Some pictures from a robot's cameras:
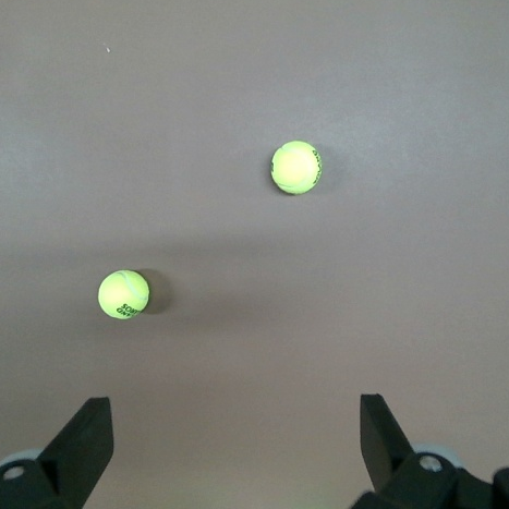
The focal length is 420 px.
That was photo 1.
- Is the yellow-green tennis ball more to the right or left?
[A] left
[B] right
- A
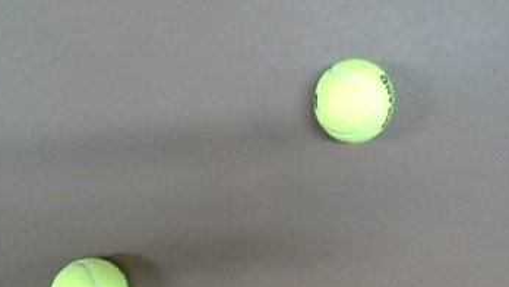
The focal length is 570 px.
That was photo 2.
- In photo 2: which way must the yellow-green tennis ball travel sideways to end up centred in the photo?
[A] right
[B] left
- B
